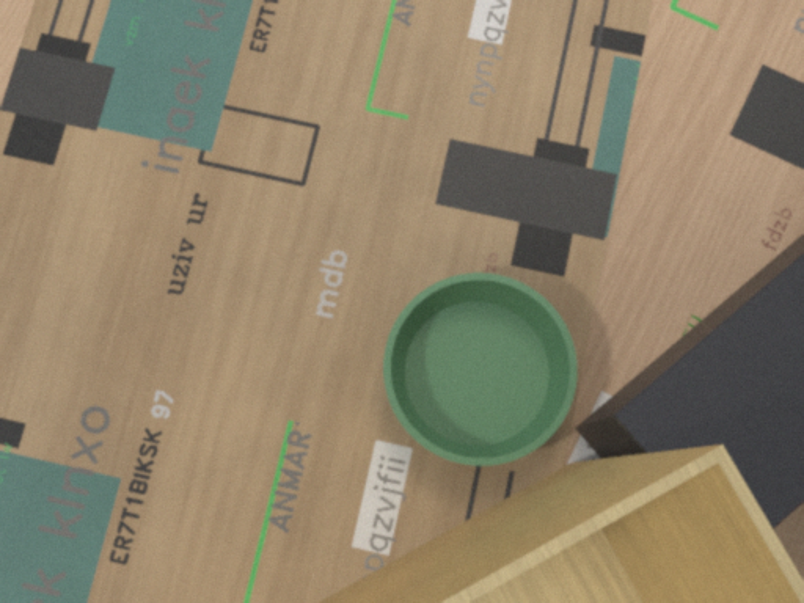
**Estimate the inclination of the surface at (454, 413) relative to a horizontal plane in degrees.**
Around 0 degrees.

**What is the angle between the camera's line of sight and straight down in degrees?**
Around 11 degrees.

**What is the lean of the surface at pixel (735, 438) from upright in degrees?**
Around 90 degrees.

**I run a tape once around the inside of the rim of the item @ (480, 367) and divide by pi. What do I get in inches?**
Around 3 in.

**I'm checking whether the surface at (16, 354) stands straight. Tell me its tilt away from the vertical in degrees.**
Around 90 degrees.

